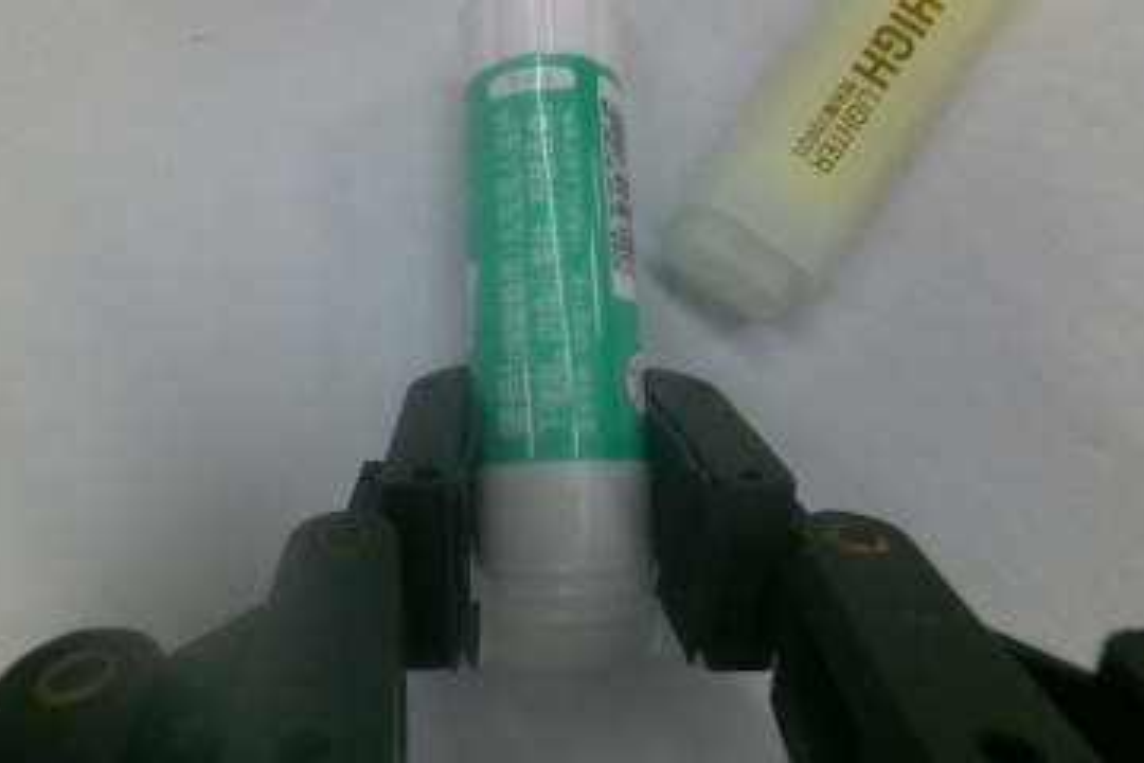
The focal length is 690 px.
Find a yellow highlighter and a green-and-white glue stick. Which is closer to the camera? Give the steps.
Yellow highlighter: at (821, 144), depth ~ 10.7 cm
Green-and-white glue stick: at (554, 364), depth ~ 8.2 cm
Depths: 8.2 < 10.7
Closer: green-and-white glue stick
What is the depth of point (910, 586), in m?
0.061
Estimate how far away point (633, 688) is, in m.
0.109
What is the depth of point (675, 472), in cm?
7.9
